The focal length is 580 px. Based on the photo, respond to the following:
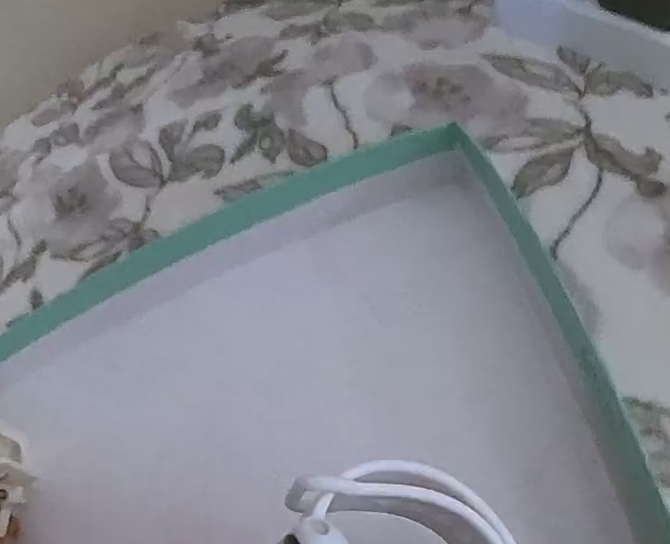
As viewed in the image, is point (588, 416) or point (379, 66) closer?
point (588, 416)

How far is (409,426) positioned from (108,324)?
0.475 feet

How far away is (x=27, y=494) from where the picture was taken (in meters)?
0.209

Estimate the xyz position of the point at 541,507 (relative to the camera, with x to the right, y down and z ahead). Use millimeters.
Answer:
(59, 65, 146)

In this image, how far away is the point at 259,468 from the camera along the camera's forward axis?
7.18 inches

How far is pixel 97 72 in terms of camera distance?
43.8 centimetres

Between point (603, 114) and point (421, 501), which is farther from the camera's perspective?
point (603, 114)

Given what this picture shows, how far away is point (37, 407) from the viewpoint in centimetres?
23.7

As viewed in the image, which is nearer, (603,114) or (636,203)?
(636,203)

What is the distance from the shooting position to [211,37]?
0.390m

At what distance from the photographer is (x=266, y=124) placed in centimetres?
29.2

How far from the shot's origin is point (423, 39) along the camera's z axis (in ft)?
0.996

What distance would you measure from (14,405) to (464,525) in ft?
0.756

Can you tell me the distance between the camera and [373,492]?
0.100 metres

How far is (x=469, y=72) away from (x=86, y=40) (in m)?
0.361

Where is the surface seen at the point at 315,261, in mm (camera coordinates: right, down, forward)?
(-8, -4, 225)

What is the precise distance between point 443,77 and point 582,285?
0.458ft

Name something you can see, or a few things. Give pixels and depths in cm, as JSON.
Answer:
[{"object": "tray", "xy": [538, 249], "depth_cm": 16.8}, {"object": "white power strip", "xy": [603, 15], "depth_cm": 23.7}]
